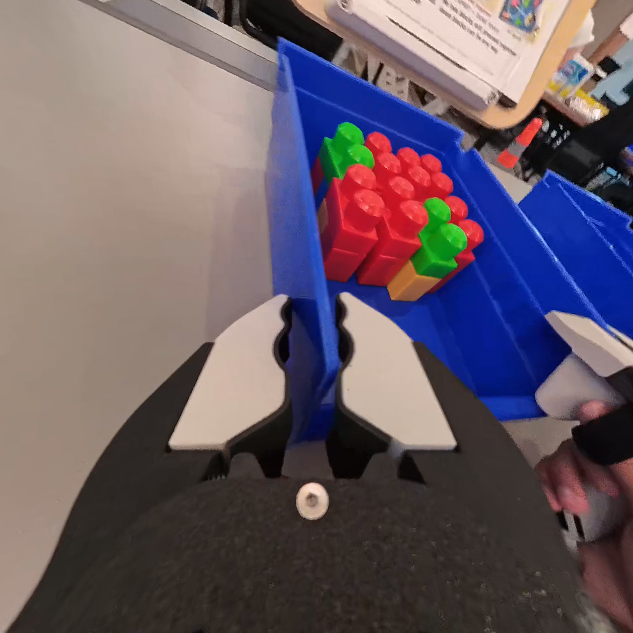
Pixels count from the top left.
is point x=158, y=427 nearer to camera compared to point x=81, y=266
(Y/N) Y
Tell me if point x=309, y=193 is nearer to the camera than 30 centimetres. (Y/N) Y
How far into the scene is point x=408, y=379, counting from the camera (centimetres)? 7.9
